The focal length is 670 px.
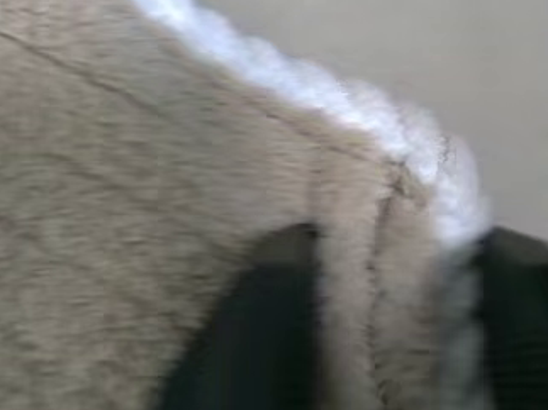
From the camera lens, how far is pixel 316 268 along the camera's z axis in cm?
8.8

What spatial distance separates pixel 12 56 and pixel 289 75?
0.043 m

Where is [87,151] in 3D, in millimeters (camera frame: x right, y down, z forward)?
(-27, -8, 100)

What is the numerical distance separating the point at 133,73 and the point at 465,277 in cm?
5.9

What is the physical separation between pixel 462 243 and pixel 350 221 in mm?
17

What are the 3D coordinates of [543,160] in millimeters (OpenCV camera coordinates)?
(44, -7, 106)

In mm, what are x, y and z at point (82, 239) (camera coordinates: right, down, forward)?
(-26, 5, 94)

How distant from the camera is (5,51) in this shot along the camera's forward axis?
0.347 feet

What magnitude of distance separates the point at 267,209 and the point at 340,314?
19 mm

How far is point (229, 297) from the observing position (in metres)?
0.077

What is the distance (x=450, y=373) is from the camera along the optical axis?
3.43 inches

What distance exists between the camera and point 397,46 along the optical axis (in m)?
0.112

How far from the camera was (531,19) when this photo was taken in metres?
0.119

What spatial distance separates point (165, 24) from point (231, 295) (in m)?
0.053

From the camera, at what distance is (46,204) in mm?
96

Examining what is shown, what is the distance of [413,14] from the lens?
0.381 feet

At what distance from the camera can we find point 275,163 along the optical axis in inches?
4.04
